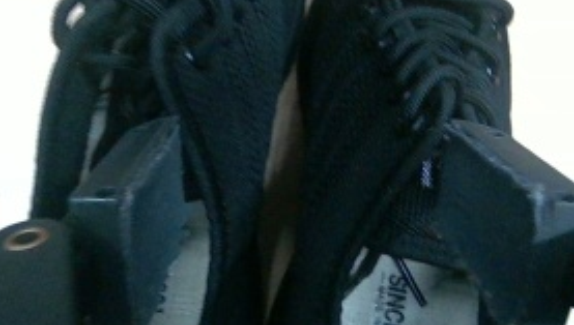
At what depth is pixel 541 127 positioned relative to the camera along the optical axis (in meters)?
0.241

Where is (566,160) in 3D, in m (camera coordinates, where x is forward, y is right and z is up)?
(0.237, 0.144, 0.001)

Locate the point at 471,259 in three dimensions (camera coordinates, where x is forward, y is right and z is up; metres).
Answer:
(0.092, 0.037, -0.019)

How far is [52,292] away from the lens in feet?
0.194

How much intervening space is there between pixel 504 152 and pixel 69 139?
3.72 inches

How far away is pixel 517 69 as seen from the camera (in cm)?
24.9

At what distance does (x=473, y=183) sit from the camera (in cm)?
9.0

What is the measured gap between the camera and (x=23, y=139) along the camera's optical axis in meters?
0.219

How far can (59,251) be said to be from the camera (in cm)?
6.6

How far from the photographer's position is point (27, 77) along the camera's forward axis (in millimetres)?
228

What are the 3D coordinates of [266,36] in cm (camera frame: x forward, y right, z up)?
(16.8, -0.8, 4.8)

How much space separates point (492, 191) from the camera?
0.084 metres

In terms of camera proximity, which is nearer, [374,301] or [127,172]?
[127,172]

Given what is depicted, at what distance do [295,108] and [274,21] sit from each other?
0.221 ft

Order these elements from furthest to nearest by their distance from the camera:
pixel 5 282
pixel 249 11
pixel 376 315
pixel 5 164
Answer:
1. pixel 5 164
2. pixel 376 315
3. pixel 249 11
4. pixel 5 282

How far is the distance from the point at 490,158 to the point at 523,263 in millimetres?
20

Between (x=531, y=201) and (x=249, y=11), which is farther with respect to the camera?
(x=249, y=11)

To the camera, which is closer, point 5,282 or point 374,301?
point 5,282

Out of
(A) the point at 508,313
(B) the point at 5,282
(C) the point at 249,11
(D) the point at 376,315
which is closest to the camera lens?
(B) the point at 5,282

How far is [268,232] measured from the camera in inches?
8.57

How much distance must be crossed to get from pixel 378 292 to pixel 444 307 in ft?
0.080

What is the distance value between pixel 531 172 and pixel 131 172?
7.0 centimetres

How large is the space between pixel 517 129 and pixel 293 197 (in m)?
0.124
